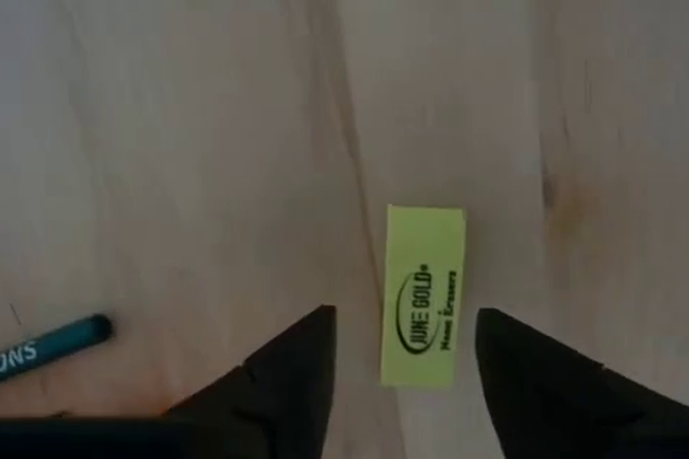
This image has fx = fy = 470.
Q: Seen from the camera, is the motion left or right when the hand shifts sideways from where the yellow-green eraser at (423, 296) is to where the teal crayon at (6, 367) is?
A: left
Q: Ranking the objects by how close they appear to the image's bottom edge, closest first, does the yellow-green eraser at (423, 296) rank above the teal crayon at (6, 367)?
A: no
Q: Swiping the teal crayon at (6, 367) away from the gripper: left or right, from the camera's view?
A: left
